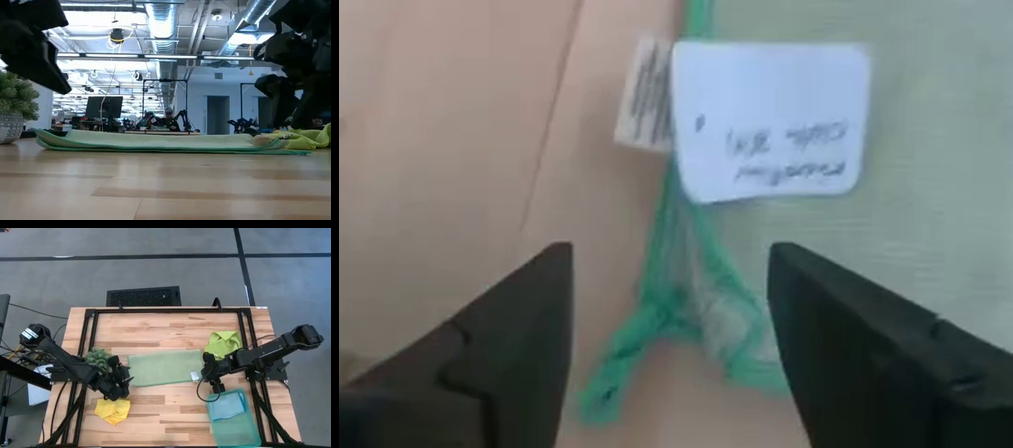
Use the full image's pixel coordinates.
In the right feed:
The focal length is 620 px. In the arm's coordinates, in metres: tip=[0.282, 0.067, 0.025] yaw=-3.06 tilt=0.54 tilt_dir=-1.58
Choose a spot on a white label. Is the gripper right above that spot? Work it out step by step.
White label: pixel (772, 116)
Spot straight below the gripper: (647, 264)
Offset right in the image ≈ 0.031 m
Offset up in the image ≈ 0.037 m
Image right, in the arm's axes = (cos(yaw), sin(yaw)) = (cos(-3.06), sin(-3.06)) = (-0.997, -0.082)
Image up, in the arm's axes = (-sin(yaw), cos(yaw)) = (0.082, -0.997)
Move = offset right × image right + offset up × image up = 0.031 × (-0.997, -0.082) + 0.037 × (0.082, -0.997) = (-0.028, -0.039) m
Goal = tip + move = (0.282, 0.067) + (-0.028, -0.039) = (0.254, 0.028) m
Distance to move = √((-0.028)² + (-0.039)²) = 0.048 m
Lined up (within 0.02 m)? 0.048 ≥ 0.02, so no
